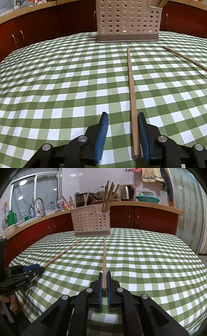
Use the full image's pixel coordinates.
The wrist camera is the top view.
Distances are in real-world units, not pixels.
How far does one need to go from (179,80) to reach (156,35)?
0.648 ft

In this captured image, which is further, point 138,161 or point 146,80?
point 146,80

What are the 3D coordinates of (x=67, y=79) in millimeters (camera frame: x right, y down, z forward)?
(-59, -7, 196)

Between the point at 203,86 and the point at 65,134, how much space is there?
0.213 m

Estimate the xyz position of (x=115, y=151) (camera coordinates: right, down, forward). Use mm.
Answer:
(9, 62, 99)

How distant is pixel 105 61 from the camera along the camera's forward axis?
0.233 meters

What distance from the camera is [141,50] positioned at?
0.870 ft

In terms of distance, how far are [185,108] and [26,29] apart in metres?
0.785

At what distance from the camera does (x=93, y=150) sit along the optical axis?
66mm

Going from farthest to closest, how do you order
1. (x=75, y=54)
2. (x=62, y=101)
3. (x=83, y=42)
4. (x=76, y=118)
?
(x=83, y=42) → (x=75, y=54) → (x=62, y=101) → (x=76, y=118)

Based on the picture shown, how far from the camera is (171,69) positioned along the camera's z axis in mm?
196

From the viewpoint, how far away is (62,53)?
0.290 m

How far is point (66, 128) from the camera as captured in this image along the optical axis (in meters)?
0.124

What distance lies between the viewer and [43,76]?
213mm

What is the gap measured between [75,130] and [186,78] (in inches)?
7.29

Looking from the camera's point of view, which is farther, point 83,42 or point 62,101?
point 83,42

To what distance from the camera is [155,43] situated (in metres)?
0.302
